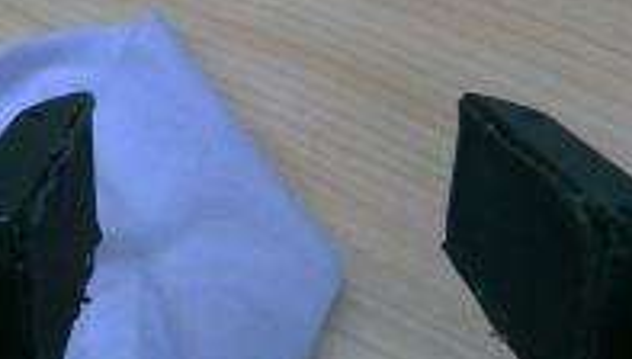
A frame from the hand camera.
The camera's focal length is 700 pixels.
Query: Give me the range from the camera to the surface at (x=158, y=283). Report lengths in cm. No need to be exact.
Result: I'd estimate 16 centimeters.
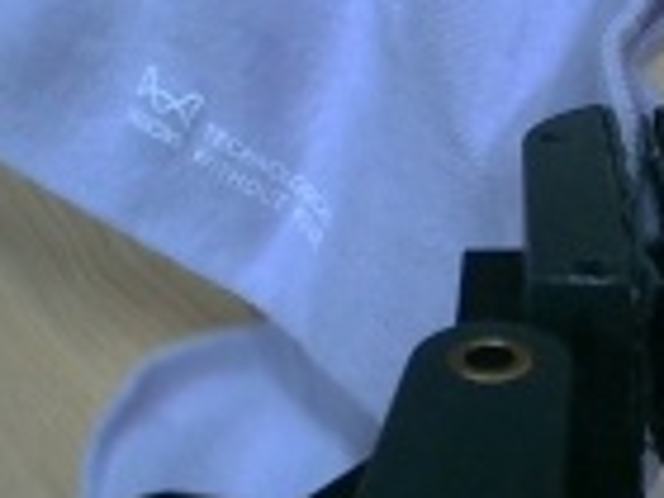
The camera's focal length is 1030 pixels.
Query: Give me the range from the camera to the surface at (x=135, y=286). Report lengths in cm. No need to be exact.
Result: I'd estimate 23 centimeters.
